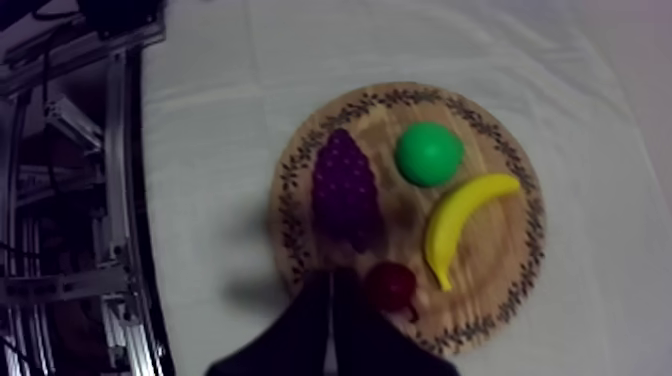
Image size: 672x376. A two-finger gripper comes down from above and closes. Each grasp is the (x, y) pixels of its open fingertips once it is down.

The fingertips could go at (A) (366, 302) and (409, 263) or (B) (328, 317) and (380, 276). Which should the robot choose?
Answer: A

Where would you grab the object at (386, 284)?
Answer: [[385, 253], [394, 321]]

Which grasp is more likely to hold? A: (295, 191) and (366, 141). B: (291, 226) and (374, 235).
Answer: A

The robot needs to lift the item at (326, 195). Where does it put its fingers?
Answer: [[303, 183], [382, 182]]

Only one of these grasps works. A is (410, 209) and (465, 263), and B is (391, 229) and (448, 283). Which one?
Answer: A

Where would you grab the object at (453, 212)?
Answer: [[408, 217], [471, 240]]

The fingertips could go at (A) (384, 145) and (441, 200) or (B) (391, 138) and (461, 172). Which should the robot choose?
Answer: B

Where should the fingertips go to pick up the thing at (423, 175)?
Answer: [[391, 133], [458, 184]]

